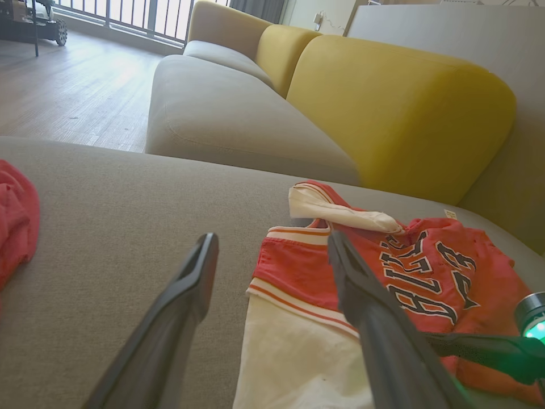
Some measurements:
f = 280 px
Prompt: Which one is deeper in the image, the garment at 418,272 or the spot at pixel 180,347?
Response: the garment at 418,272

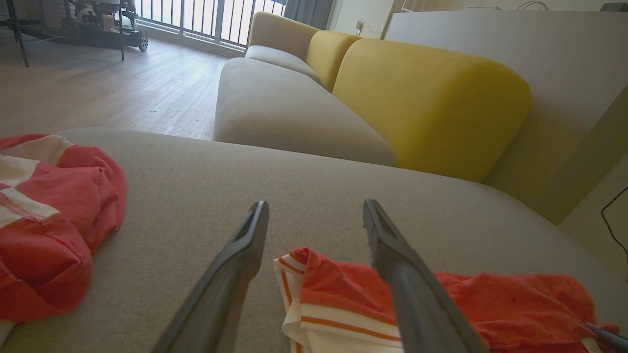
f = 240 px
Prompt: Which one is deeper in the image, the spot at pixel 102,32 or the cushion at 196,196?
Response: the spot at pixel 102,32

